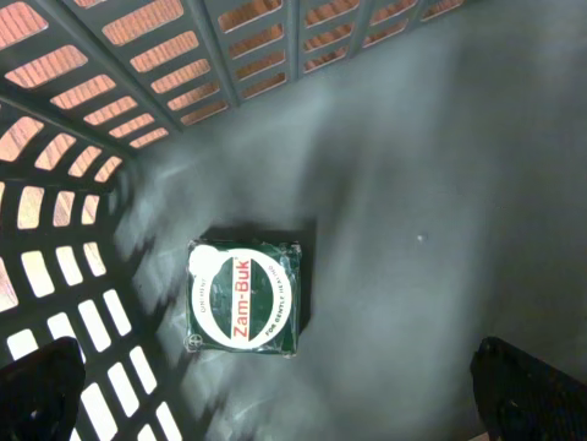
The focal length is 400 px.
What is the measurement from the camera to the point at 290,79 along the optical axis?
22.6 cm

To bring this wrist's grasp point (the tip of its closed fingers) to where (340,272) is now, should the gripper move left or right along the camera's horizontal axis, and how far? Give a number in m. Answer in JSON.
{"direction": "right", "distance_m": 0.034}

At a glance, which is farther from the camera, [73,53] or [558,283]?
[558,283]

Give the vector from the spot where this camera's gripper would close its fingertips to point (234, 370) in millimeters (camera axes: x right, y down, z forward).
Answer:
(-31, 59, 148)

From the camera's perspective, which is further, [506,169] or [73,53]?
[506,169]

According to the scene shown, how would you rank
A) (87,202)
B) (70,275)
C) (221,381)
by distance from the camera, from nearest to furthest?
(70,275), (87,202), (221,381)

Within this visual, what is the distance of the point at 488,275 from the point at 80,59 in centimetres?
24.2

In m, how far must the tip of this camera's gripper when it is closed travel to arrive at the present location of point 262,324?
0.13

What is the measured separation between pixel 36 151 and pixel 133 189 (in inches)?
3.16

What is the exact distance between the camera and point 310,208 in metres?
0.24

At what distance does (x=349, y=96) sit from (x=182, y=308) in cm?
16.5

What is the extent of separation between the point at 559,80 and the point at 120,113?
0.834 feet

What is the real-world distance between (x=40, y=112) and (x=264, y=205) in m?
0.13

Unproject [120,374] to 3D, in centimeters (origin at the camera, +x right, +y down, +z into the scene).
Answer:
(-8.9, 7.9, 19.8)

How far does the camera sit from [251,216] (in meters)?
0.24

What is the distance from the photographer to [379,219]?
24.7cm

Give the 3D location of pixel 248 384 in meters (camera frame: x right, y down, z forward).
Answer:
(-0.028, 0.101, 0.243)

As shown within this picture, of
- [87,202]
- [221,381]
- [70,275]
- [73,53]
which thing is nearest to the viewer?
[73,53]

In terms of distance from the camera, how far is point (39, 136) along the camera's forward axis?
6.12 inches

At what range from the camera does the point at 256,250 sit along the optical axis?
0.718 feet

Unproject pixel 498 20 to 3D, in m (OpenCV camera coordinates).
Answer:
(0.125, -0.122, 0.246)

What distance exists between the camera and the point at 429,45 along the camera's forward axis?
24.5 centimetres

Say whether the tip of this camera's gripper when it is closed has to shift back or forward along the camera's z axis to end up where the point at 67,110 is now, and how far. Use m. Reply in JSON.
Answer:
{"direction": "forward", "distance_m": 0.057}

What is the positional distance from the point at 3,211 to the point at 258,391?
0.558ft

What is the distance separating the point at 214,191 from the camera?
0.795 feet

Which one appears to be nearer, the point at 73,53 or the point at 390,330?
the point at 73,53

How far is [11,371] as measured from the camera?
7.1cm
